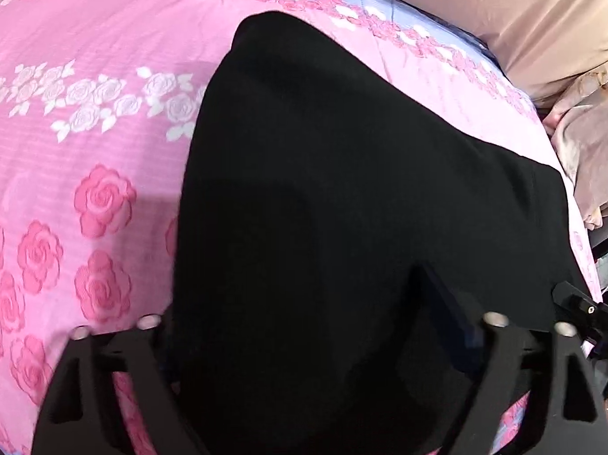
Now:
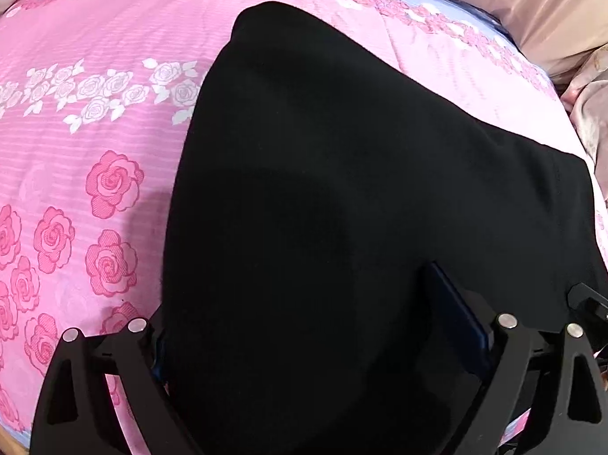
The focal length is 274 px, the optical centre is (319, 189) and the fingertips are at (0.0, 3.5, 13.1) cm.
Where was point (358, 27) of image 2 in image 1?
[352, 47]
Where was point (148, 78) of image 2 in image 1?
[141, 88]
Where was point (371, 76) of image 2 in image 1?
[367, 90]
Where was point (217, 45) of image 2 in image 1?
[214, 57]
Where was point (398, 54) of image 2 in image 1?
[390, 77]
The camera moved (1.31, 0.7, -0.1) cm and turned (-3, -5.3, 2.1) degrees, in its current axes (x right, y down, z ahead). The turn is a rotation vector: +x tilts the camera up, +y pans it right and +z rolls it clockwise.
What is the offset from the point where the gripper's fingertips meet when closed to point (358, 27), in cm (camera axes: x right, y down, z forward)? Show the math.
Match in image 1: (352, 47)
Lens distortion: too large to triangulate
Depth by eye: about 26.7 cm
Right of the camera: about 4.4 cm
Down from the camera: about -18.3 cm
From the fingertips = (right, down, depth) - fingertips = (4.4, -18.3, 26.7) - (0.0, 3.5, 13.1) = (4.4, -21.8, 13.6) cm
Would closing now pinch that exact spot? no
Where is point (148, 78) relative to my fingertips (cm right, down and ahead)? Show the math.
Match in image 1: (141, 88)
Lens distortion: too large to triangulate
Depth by eye: about 15.5 cm
Right of the camera: about -12.2 cm
Down from the camera: about -7.9 cm
From the fingertips = (right, down, depth) - fingertips = (-12.2, -7.9, 15.5) - (0.0, 3.5, 13.1) = (-12.2, -11.4, 2.4) cm
Would closing now pinch that exact spot? no
